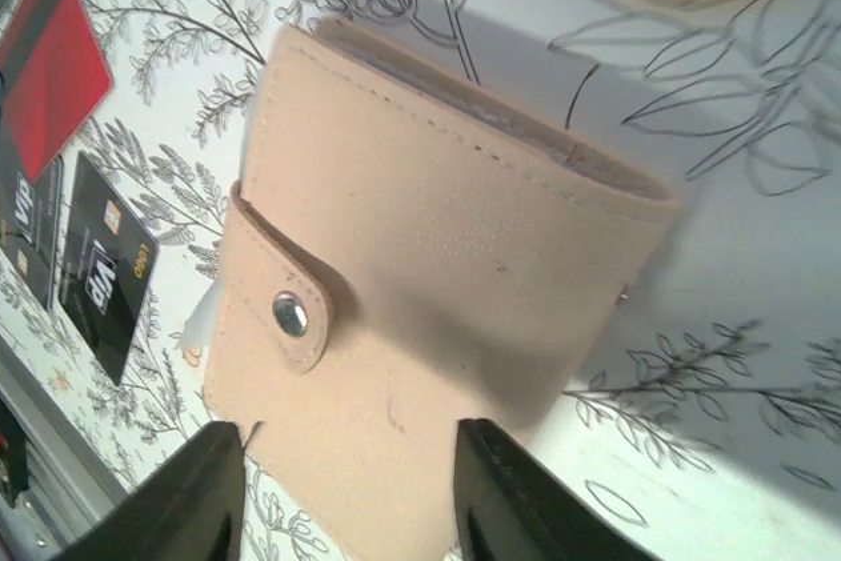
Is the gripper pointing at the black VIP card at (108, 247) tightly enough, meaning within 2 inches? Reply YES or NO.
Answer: NO
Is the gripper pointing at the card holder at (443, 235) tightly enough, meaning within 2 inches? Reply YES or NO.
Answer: YES
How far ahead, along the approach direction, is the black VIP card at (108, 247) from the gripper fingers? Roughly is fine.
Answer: 5 inches
